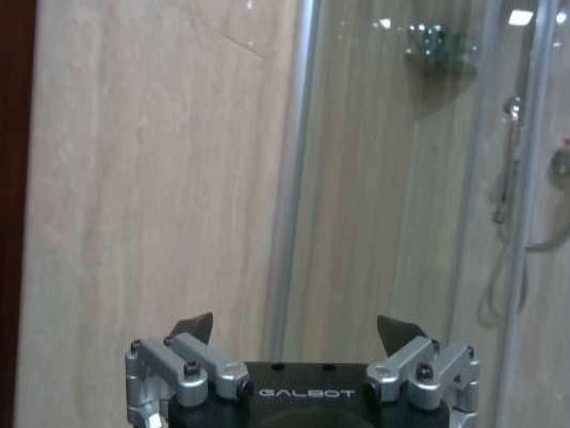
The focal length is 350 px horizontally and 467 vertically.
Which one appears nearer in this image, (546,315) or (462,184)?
(462,184)

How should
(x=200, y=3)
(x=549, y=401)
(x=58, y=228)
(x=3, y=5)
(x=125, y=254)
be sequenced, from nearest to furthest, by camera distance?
(x=3, y=5) < (x=58, y=228) < (x=125, y=254) < (x=200, y=3) < (x=549, y=401)

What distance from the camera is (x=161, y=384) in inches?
6.03

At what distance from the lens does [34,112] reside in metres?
0.434

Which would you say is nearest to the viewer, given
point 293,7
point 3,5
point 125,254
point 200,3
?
point 3,5

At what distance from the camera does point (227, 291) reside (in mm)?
721

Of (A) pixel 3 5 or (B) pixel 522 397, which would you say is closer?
(A) pixel 3 5

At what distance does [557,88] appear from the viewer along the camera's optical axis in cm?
110.6

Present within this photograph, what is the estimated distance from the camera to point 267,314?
80.6 centimetres

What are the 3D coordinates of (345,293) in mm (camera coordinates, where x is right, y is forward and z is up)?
(126, 729, -124)

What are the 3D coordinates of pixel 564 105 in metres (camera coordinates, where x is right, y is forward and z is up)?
(0.898, 1.133, 0.261)

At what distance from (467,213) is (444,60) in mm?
209

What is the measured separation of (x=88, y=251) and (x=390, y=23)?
628 mm

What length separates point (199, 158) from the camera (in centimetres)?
63.4

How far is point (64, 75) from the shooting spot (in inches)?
17.91

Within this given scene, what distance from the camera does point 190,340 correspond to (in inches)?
5.89

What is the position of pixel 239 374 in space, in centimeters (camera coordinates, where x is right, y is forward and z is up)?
(-1.7, 12.9, -4.4)

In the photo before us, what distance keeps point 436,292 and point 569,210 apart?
81.2cm

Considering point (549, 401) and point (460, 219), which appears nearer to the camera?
point (460, 219)

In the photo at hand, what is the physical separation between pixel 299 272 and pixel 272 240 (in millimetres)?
84

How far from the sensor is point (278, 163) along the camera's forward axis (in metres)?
0.799

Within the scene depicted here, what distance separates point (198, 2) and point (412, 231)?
0.490 m

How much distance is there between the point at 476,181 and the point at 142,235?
552 mm
